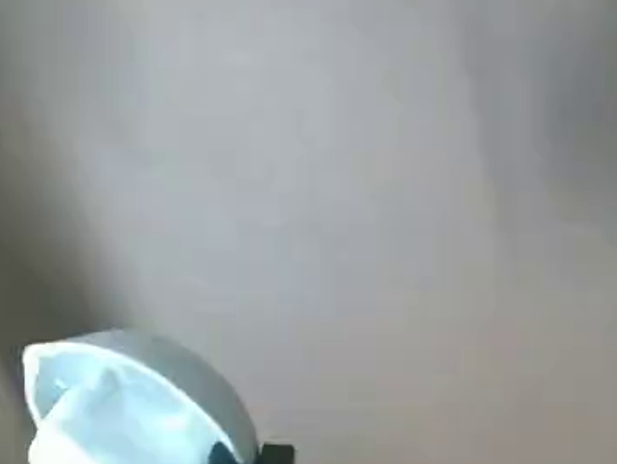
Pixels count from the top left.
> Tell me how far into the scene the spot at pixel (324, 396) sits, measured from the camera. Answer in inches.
Roughly 18.4 in
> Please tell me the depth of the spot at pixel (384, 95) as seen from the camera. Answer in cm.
Roughly 34.2 cm
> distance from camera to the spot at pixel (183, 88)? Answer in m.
Roughly 0.377 m
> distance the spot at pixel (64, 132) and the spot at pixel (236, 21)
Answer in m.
Roughly 0.145 m
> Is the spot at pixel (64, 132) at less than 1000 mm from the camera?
Yes
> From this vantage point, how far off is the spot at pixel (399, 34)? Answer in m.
Roughly 0.323 m
